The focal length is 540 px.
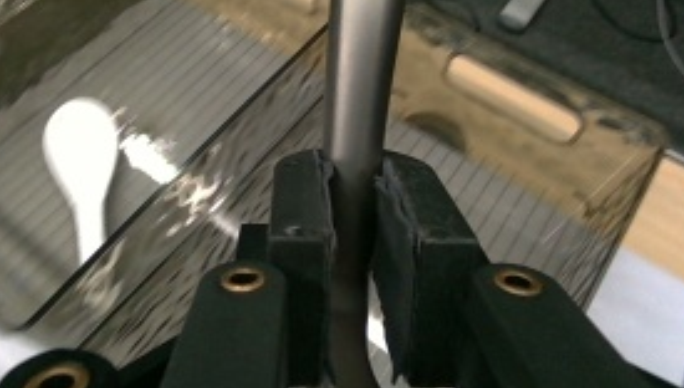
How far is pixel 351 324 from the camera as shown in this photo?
0.325 feet

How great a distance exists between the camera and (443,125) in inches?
14.32

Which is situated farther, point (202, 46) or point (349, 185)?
point (202, 46)

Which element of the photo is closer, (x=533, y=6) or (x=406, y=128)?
(x=406, y=128)

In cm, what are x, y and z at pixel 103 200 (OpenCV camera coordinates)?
(-14.0, 0.4, 30.6)

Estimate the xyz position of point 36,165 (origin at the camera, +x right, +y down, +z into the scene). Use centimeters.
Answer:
(-19.3, -1.8, 32.4)

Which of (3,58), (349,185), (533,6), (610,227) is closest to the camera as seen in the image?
(349,185)

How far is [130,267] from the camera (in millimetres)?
236

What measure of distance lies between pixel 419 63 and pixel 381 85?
0.888ft

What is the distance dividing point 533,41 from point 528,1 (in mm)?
105

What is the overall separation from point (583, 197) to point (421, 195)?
0.293 metres

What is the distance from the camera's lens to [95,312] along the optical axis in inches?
8.96

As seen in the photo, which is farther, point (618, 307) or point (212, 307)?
point (618, 307)

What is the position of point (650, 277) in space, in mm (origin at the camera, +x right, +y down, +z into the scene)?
(172, 46, 323)

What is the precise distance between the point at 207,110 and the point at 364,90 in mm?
286

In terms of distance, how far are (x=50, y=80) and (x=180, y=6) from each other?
0.371 ft

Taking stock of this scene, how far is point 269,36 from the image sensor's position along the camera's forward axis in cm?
38.7

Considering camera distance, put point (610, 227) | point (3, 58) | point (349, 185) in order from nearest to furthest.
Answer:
point (349, 185), point (610, 227), point (3, 58)

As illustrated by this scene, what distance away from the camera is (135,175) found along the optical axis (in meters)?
0.327

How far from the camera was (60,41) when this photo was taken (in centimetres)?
33.8

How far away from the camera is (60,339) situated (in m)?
0.221

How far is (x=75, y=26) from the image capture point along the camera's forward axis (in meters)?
0.341

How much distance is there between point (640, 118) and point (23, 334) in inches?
11.93
